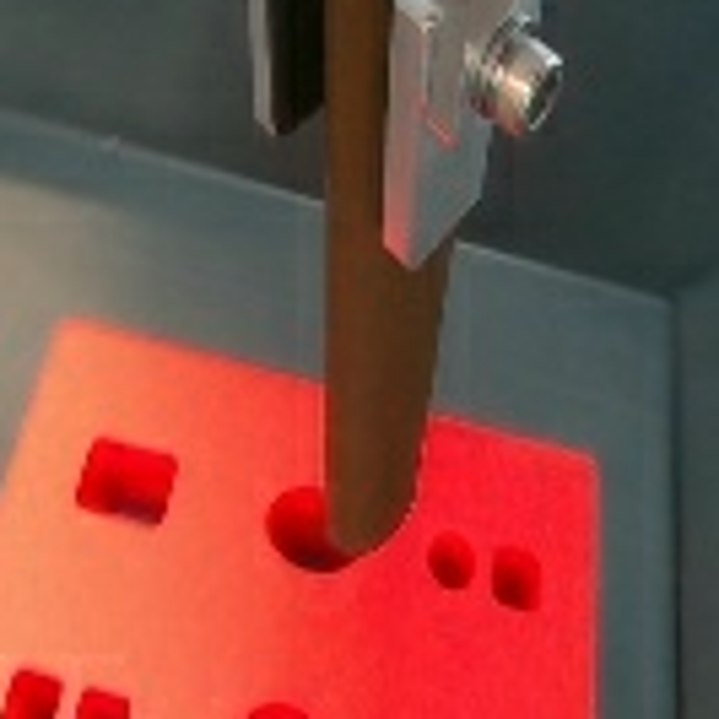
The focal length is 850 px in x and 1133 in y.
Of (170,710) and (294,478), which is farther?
(294,478)

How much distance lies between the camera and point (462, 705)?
0.309 metres

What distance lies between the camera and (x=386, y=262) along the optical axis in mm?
167

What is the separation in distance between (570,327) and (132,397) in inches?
8.96

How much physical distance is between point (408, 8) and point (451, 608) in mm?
234

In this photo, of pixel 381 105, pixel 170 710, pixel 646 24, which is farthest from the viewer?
pixel 646 24

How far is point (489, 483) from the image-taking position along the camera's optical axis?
1.137 ft

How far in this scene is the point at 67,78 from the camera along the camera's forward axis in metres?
0.448

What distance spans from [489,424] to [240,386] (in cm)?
13.0

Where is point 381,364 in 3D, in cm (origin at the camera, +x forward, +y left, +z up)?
(18.9, -0.5, -0.1)

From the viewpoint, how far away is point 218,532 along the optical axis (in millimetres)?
326

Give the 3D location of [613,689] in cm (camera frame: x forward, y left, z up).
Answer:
(36.8, -10.8, -10.5)

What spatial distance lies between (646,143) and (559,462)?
139 mm

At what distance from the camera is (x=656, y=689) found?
0.370 meters

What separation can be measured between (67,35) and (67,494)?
202 millimetres

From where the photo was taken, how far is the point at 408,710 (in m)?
0.306

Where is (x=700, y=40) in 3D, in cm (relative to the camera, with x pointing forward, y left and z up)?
(38.2, -15.4, 10.8)

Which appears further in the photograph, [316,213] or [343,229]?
[316,213]

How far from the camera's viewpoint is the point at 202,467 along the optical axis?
0.336 m

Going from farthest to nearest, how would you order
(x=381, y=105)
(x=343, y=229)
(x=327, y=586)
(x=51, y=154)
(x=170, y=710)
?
(x=51, y=154), (x=327, y=586), (x=170, y=710), (x=343, y=229), (x=381, y=105)

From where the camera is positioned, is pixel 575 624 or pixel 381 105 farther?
pixel 575 624

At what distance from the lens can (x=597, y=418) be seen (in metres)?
0.423

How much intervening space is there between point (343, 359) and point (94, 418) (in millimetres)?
182
